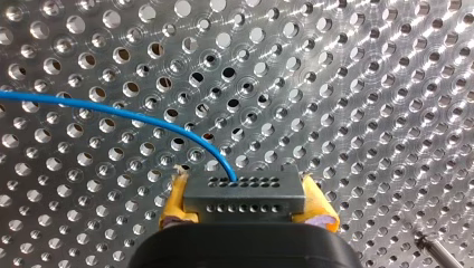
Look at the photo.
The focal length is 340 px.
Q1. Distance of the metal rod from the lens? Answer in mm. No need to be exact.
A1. ~262 mm.

